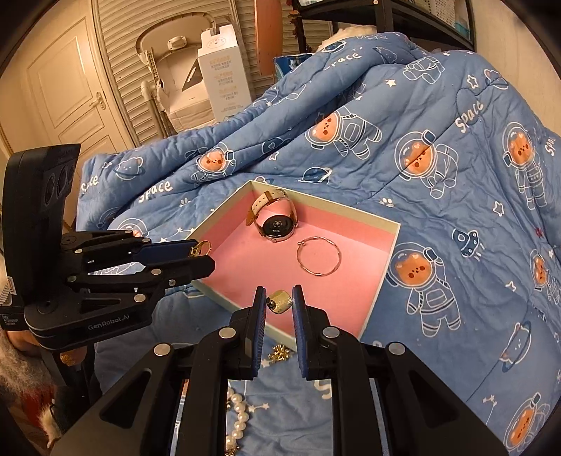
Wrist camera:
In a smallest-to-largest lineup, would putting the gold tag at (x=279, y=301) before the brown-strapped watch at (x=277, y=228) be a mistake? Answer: no
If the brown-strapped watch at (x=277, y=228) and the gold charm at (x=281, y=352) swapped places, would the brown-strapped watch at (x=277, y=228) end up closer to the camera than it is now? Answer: yes
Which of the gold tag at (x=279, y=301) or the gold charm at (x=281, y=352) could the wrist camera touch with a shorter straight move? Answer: the gold tag
